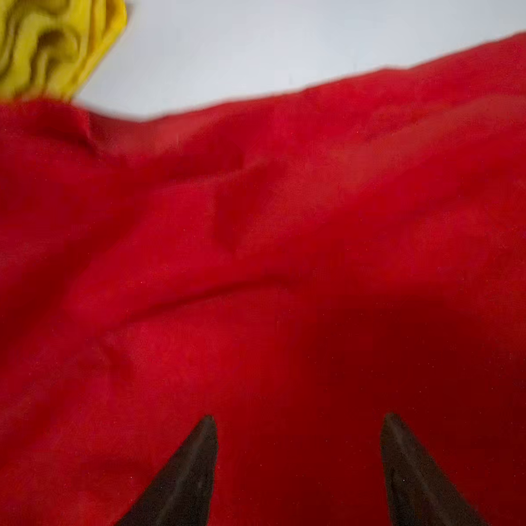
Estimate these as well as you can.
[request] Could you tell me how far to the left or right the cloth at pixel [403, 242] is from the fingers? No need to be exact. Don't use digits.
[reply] Right six centimetres
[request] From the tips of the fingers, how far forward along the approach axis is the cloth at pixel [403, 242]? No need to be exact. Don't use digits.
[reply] Ten centimetres
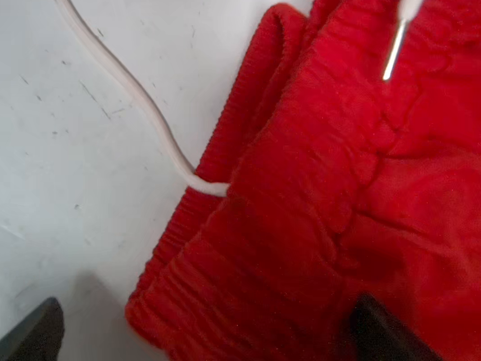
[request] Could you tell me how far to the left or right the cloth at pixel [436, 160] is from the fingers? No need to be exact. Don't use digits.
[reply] Right eight centimetres
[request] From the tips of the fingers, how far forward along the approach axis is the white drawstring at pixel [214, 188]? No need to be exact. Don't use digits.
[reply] Four centimetres
